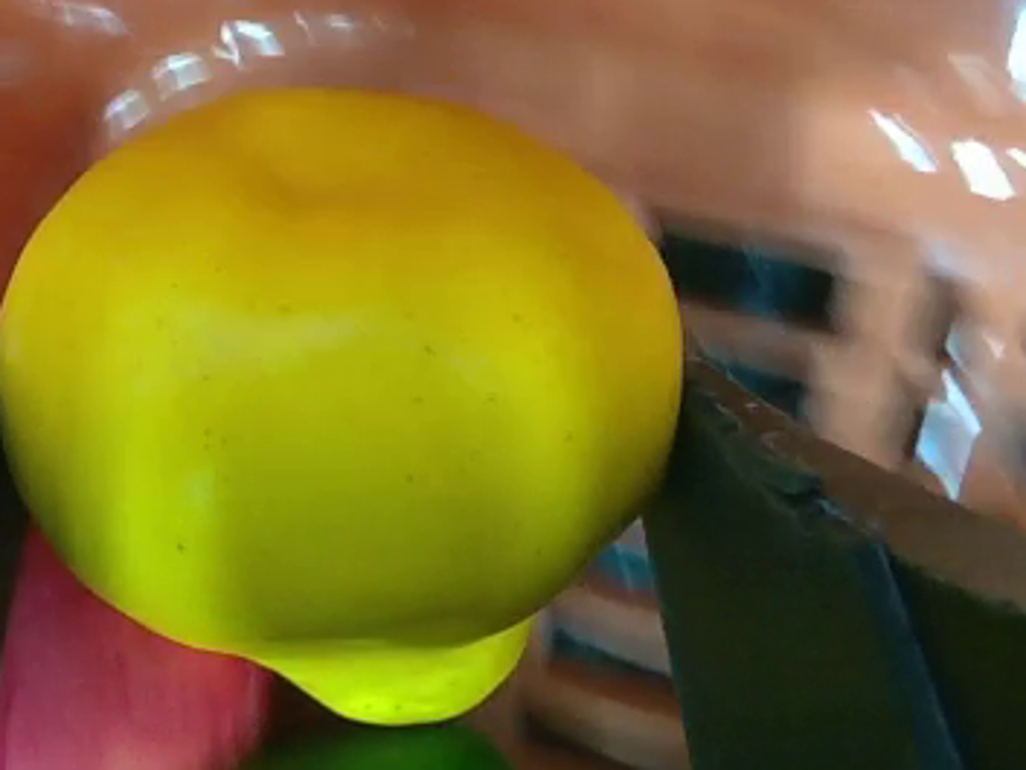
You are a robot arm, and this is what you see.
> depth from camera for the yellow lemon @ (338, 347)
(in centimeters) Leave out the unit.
10.3
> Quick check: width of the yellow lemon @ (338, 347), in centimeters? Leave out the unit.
6.9
